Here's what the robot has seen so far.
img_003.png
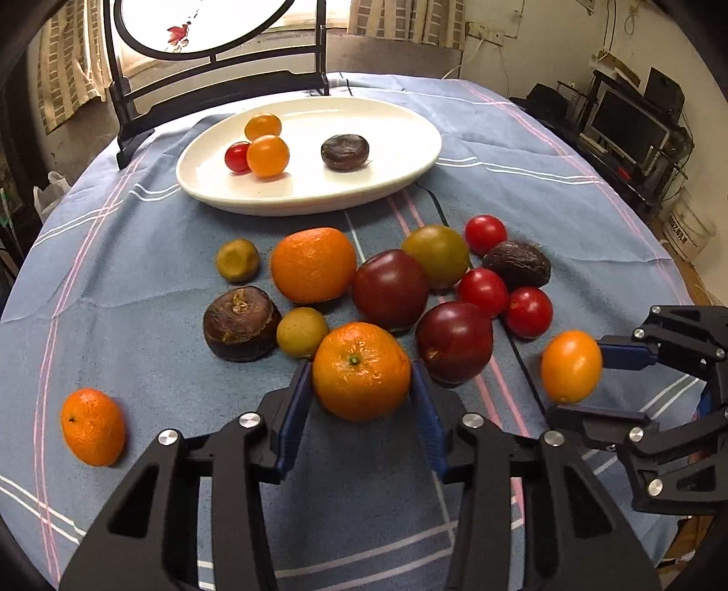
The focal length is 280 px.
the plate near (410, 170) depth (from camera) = 17.8cm
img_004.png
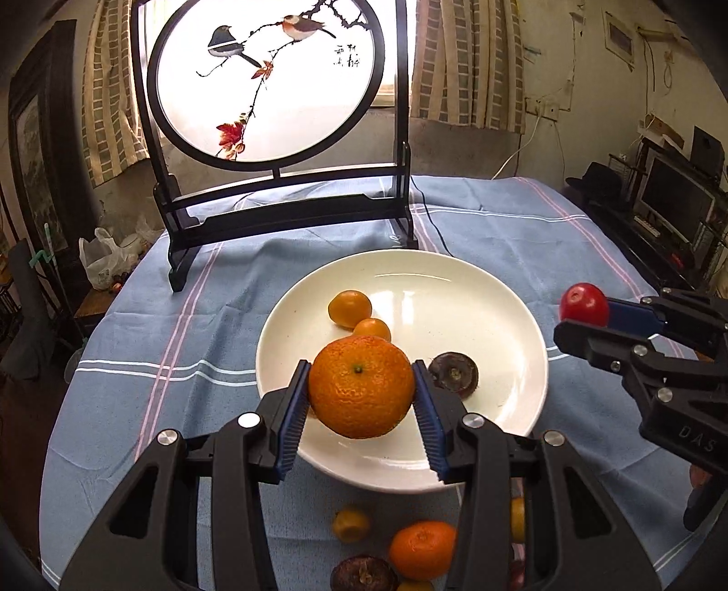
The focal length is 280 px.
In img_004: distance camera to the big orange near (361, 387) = 9.4cm
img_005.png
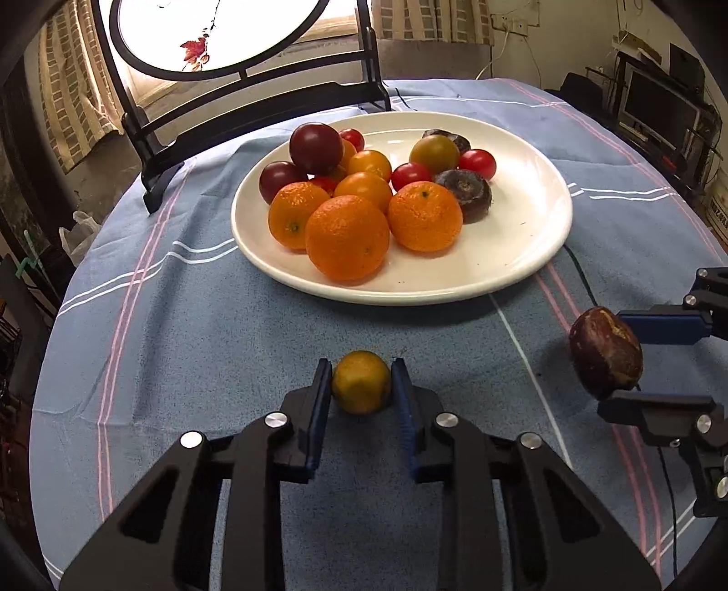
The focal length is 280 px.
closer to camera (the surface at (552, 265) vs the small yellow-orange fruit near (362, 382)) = The small yellow-orange fruit near (362, 382)
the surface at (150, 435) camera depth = 11.4cm
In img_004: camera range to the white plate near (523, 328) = 23.6cm
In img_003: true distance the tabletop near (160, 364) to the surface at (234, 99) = 42.0cm
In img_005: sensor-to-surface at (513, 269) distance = 11.6cm
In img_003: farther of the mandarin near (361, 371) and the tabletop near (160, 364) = The tabletop
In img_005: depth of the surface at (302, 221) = 15.4cm
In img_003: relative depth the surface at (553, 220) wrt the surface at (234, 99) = -10.5cm
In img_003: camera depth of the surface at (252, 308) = 13.3cm
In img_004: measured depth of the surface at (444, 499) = 15.8cm
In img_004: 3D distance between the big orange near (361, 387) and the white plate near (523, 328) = 21.1cm
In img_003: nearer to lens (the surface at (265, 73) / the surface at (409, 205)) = The surface at (409, 205)
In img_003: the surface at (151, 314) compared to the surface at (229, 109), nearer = The surface at (151, 314)
